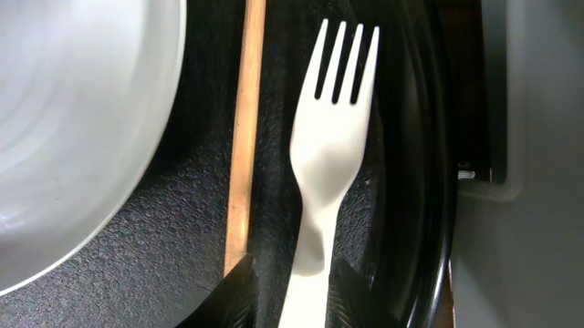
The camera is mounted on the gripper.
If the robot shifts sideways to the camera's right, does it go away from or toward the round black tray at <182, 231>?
away from
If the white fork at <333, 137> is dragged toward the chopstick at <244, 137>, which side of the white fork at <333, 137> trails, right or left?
right
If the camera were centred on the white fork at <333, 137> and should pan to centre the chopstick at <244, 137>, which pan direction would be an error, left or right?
right
